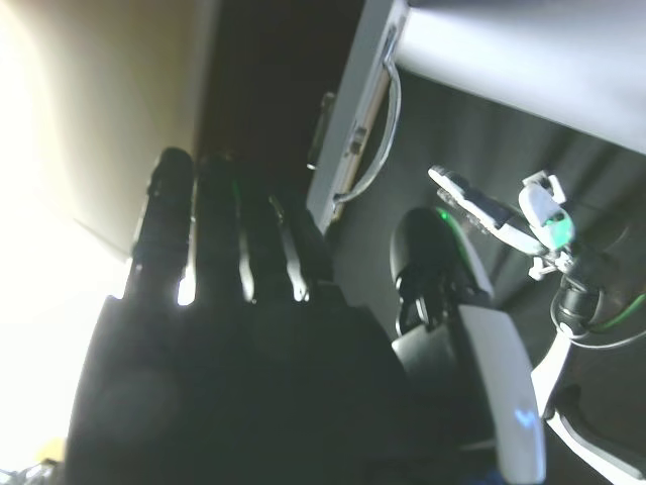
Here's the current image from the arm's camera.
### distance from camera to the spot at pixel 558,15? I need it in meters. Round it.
0.26 meters

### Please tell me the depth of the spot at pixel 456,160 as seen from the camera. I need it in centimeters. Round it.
92 centimeters

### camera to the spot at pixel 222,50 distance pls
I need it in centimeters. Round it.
17 centimeters

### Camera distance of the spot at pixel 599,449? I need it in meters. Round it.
0.46 meters

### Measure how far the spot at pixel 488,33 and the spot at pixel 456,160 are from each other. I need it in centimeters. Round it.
58 centimeters

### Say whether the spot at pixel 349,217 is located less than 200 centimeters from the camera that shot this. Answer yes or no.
yes

